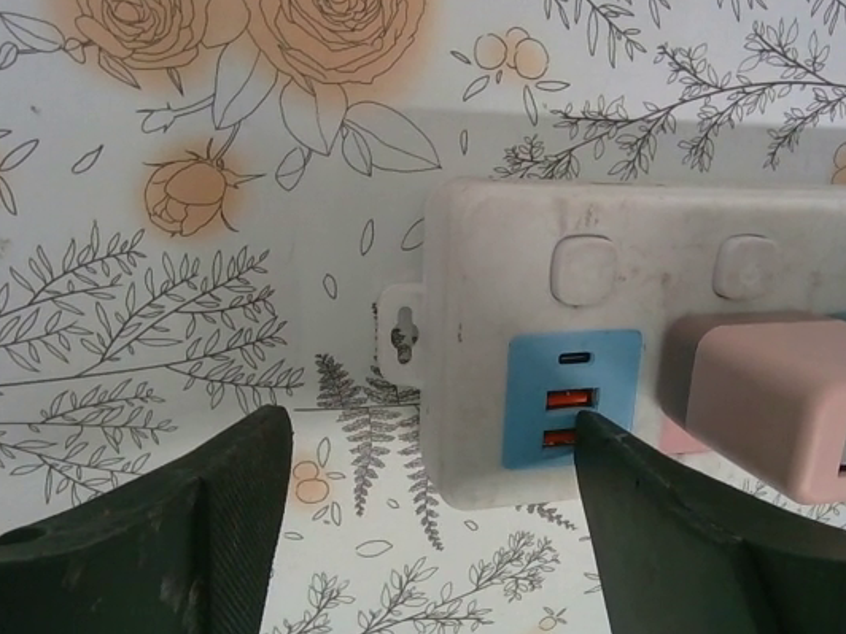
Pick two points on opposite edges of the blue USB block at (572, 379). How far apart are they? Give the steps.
Physical span ~ 3.1 cm
Opposite edges: (572, 332), (572, 460)
Span in pixels = 460 - 332 = 128 px
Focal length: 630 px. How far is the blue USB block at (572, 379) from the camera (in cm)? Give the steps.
Depth = focal length * physical span / span in pixels = 630 * 3.1 / 128 = 15.3 cm
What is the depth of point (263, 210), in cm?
14.9
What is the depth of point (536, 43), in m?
0.15
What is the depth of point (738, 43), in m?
0.16
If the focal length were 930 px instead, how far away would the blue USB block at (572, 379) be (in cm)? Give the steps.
Depth = focal length * physical span / span in pixels = 930 * 3.1 / 128 = 22.5 cm
